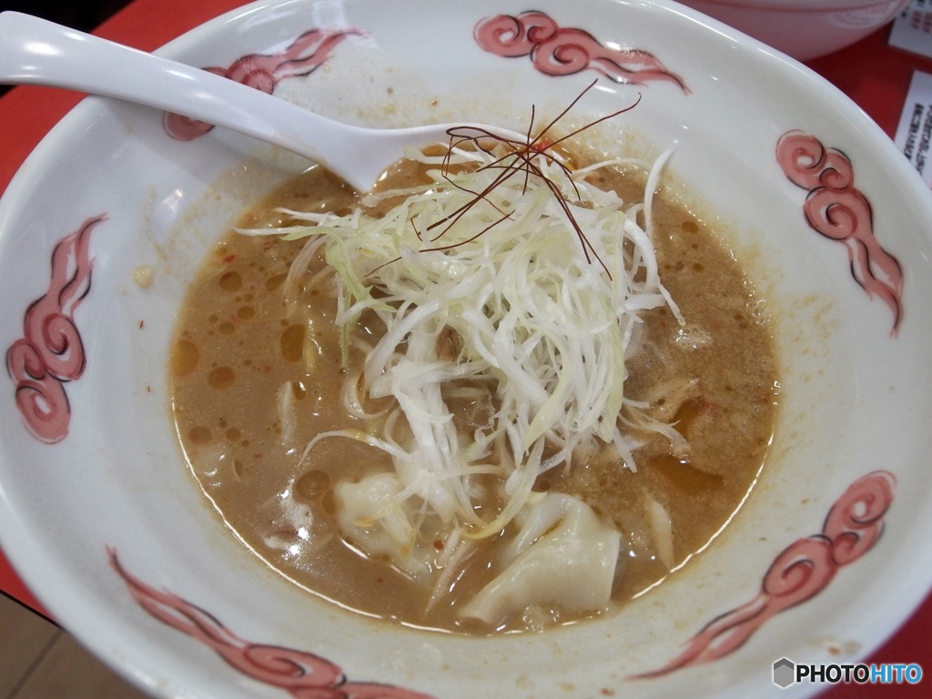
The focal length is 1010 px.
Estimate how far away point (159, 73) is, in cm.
23.6
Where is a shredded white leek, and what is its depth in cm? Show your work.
Pixel: (496, 316)
Edge pixels: (473, 537), (504, 148)
Apparent size = √((504 - 473)² + (537 - 148)²) = 390 px
True size ≈ 9.0 cm
Depth = focal length × true size / apparent size = 1010 × 9.0 / 390 = 23.3 cm
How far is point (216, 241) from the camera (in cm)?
26.1
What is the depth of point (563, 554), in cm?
21.3
